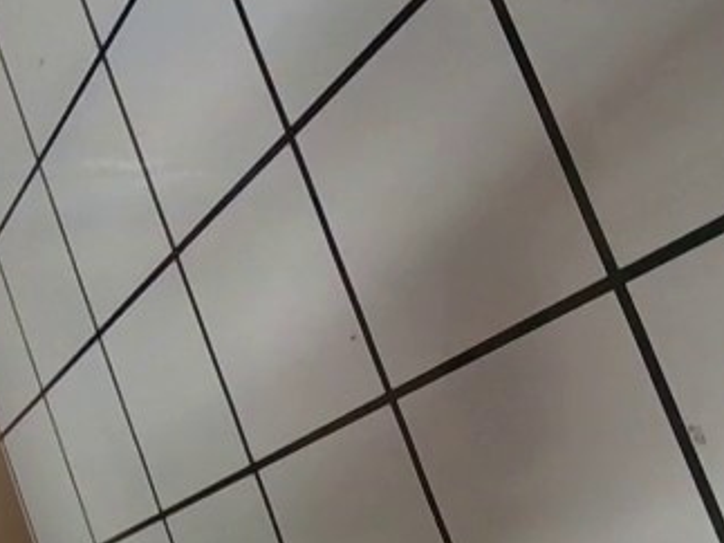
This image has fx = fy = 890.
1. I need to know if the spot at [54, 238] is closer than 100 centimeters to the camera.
yes
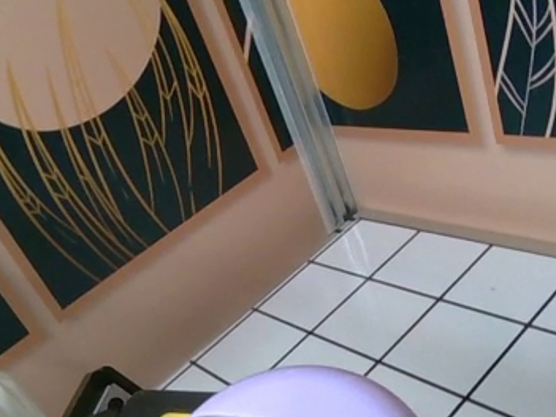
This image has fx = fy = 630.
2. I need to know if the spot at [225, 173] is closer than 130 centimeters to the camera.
yes
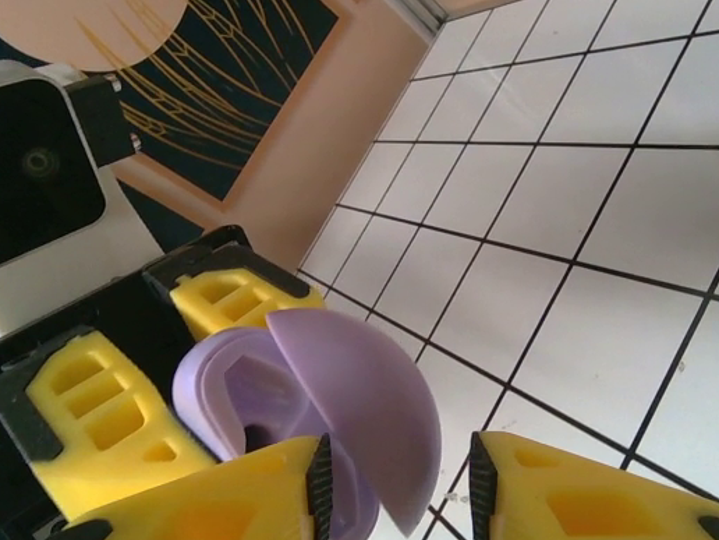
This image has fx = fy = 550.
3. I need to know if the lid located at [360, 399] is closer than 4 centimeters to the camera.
no
